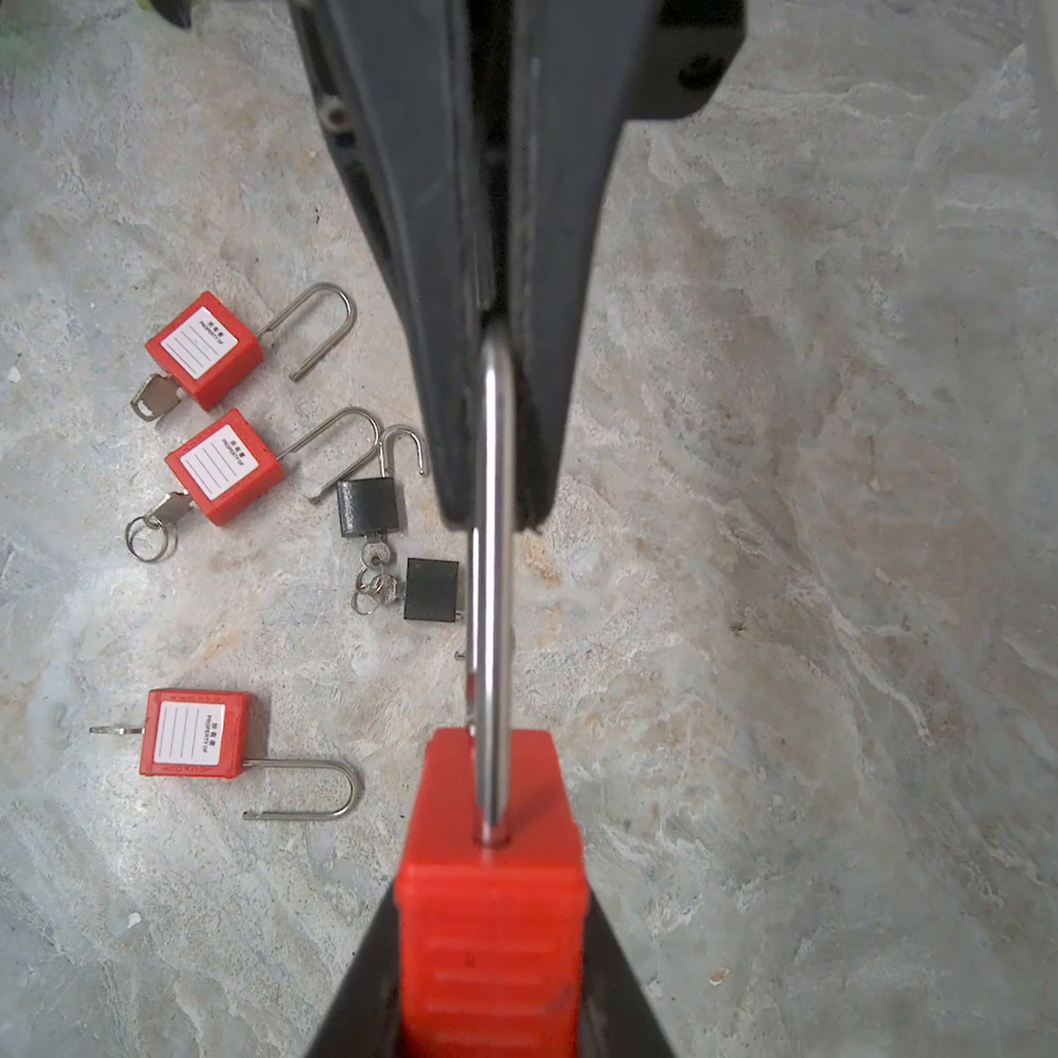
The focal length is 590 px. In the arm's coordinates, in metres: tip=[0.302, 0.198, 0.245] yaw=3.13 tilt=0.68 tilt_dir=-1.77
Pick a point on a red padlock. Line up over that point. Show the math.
Red padlock: at (206, 346)
Spot straight below the gripper: (466, 909)
Offset right in the image ≈ -0.109 m
Offset up in the image ≈ 0.205 m
Image right, in the arm's axes = (cos(yaw), sin(yaw)) = (cos(3.13), sin(3.13)) = (-1.000, 0.012)
Image up, in the arm's axes = (-sin(yaw), cos(yaw)) = (-0.012, -1.000)
Move = offset right × image right + offset up × image up = -0.109 × (-1.000, 0.012) + 0.205 × (-0.012, -1.000) = (0.107, -0.206) m
New position = tip + move = (0.302, 0.198) + (0.107, -0.206) = (0.409, -0.008) m
Length of the move = √(0.107² + (-0.206)²) = 0.232 m
Lined up to begin with (within 0.02 m)? 0.232 ≥ 0.02, so no
